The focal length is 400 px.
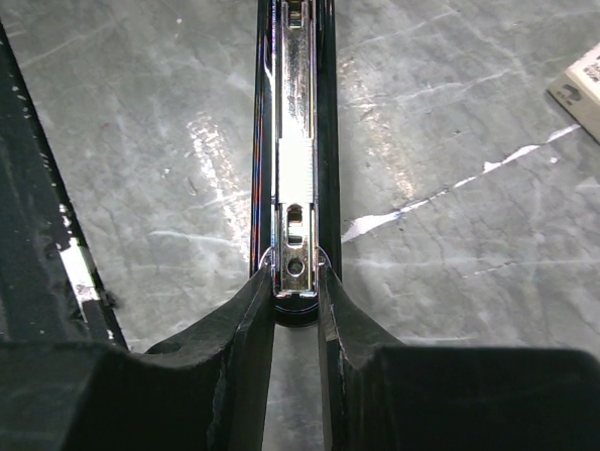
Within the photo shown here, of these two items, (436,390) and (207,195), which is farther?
(207,195)

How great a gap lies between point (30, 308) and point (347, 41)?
0.184m

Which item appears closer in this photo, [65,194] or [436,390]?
[436,390]

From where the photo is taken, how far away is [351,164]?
0.165 m

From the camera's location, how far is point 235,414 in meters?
0.065

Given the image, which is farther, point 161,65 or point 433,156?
point 161,65

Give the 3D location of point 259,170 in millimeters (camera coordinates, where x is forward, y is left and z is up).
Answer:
(154, 15, 21)

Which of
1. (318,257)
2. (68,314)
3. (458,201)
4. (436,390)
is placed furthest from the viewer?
(68,314)

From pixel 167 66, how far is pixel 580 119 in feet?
0.576

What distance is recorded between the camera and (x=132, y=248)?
0.177 metres

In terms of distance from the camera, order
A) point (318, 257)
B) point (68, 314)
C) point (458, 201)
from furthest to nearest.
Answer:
1. point (68, 314)
2. point (458, 201)
3. point (318, 257)

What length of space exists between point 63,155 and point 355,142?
13.6cm

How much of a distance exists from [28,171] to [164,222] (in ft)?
0.238

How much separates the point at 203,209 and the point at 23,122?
0.100 meters

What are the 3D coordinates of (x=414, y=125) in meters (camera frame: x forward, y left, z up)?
(0.163, -0.048, 0.041)

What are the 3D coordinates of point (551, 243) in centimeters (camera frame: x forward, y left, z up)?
(15.0, -9.8, -0.7)

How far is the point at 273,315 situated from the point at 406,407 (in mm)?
95

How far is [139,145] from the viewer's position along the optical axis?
18.2 cm

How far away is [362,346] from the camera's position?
0.253ft

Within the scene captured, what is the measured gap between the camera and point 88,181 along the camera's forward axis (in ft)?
0.604

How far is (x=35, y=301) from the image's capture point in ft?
0.594

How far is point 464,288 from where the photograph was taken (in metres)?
0.154

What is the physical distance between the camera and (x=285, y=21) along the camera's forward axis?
14.6 centimetres
